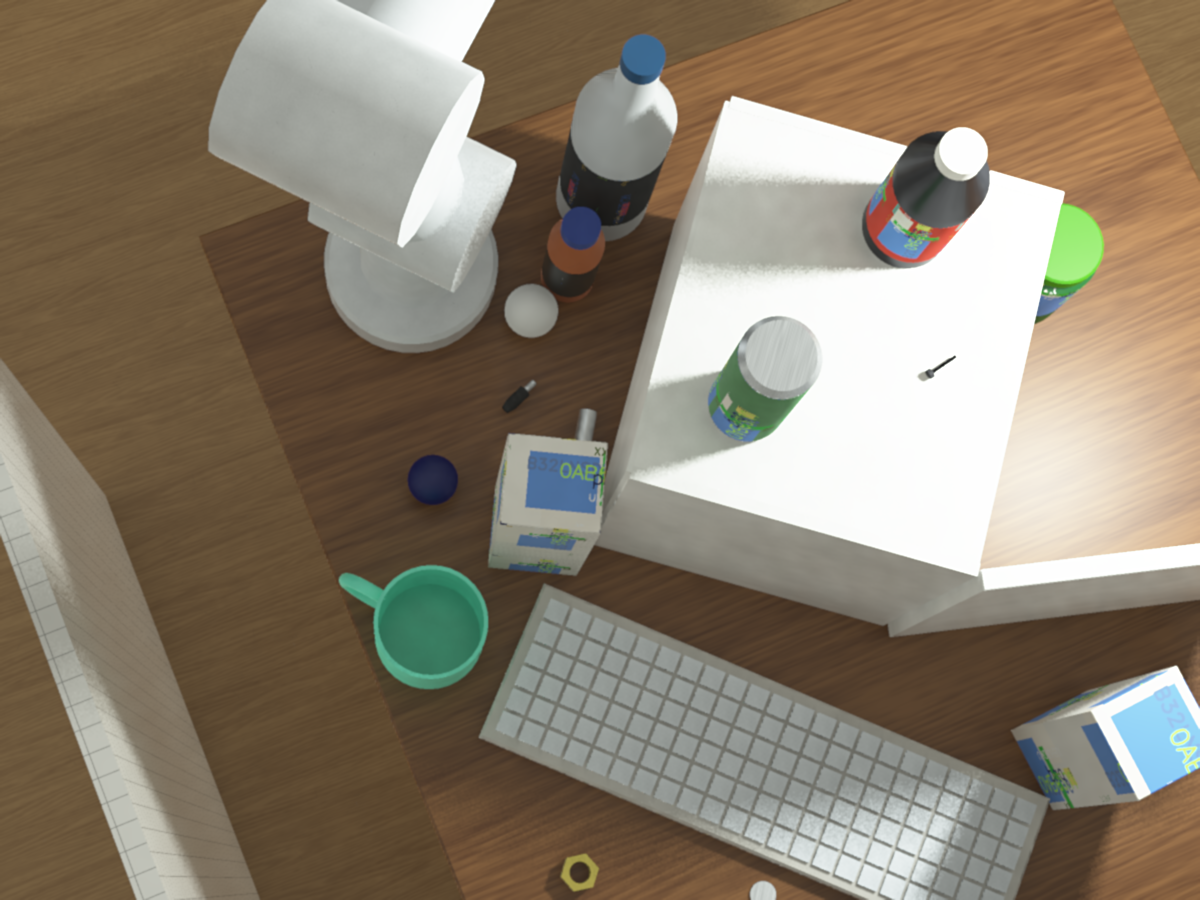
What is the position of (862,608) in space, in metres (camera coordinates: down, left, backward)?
(0.123, -0.205, -1.604)

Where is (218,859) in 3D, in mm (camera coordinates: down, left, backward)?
(398, 371, -2000)

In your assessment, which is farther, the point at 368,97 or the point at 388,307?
the point at 388,307

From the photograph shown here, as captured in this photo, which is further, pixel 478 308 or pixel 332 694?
pixel 332 694

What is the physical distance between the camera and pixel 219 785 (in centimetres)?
237.0

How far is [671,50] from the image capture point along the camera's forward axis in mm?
2608

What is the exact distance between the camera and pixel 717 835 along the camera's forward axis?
1591mm

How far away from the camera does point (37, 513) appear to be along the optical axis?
1.590 meters

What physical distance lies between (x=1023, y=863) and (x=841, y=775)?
15.8 centimetres

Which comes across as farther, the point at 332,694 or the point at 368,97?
the point at 332,694

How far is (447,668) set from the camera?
1608 mm

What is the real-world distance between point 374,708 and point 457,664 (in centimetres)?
82.1

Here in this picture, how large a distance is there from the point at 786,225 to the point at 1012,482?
383 millimetres

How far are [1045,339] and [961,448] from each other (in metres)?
0.350

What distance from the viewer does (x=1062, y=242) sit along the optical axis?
160.3 centimetres

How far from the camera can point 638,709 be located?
1.602 metres

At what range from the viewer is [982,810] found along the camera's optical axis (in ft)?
5.287
